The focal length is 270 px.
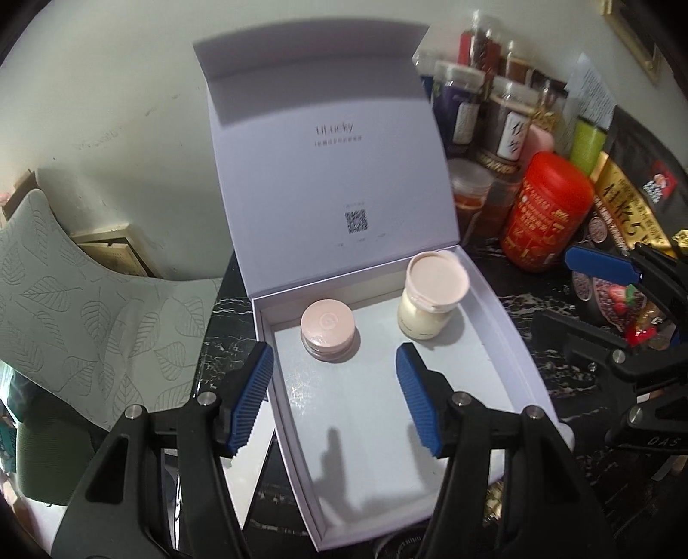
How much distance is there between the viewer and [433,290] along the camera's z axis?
8.46 inches

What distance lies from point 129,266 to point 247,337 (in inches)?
26.70

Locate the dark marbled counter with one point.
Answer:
[559,379]

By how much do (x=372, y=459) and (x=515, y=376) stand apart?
159 mm

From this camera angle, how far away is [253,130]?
0.206 metres

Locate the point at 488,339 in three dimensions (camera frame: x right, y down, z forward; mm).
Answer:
(162, 68, 241)

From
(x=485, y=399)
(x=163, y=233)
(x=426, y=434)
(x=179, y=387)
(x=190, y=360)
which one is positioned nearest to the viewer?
(x=426, y=434)

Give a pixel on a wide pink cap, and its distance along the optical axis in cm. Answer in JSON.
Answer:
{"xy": [434, 297], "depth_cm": 21.1}

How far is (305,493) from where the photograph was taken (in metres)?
0.153

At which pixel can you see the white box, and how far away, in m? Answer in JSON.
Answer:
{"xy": [508, 327], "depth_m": 0.211}

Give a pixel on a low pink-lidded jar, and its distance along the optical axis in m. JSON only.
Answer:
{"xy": [329, 329], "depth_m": 0.238}

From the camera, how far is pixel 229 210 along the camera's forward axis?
21.5cm

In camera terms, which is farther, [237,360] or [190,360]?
[190,360]

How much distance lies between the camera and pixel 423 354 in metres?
0.252

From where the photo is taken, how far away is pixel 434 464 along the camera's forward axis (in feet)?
0.604

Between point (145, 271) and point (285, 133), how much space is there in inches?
29.50

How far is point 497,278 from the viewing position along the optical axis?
30.8 cm

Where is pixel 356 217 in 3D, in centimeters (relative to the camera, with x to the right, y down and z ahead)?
(1.9, -5.3, 23.7)

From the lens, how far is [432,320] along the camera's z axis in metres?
0.227

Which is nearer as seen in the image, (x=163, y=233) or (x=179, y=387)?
(x=179, y=387)

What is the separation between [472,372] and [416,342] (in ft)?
0.231
